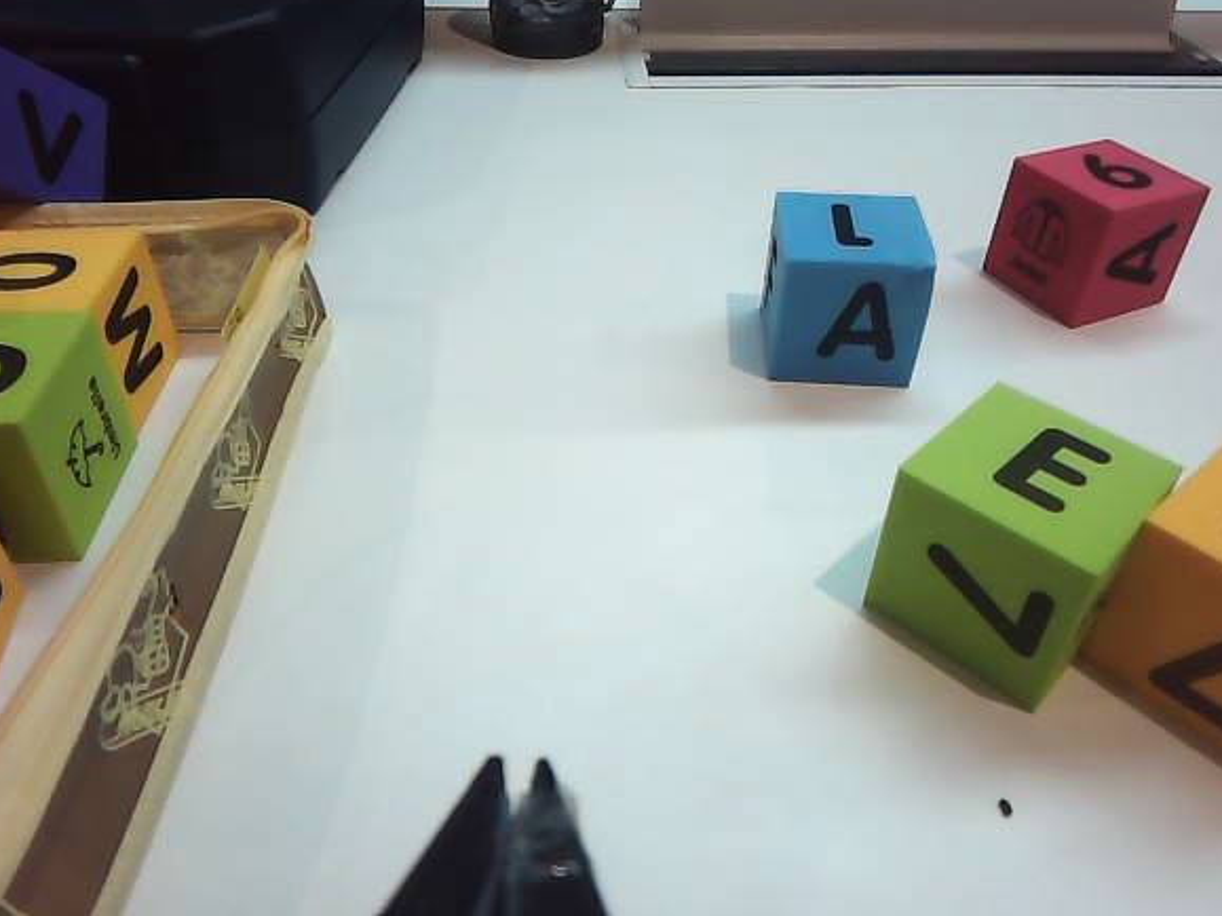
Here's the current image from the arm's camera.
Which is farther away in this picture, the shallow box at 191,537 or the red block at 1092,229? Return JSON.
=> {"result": "red block"}
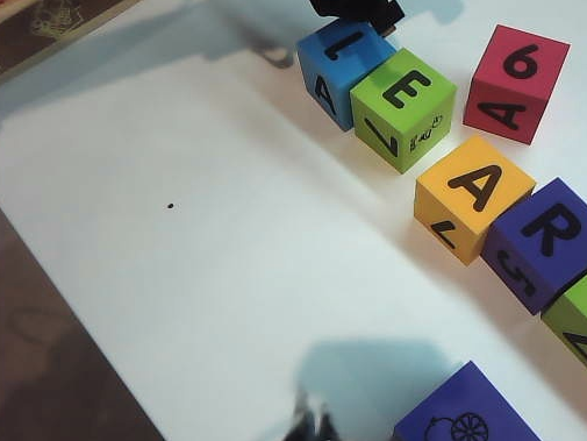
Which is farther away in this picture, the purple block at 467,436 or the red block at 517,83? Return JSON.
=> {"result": "red block"}
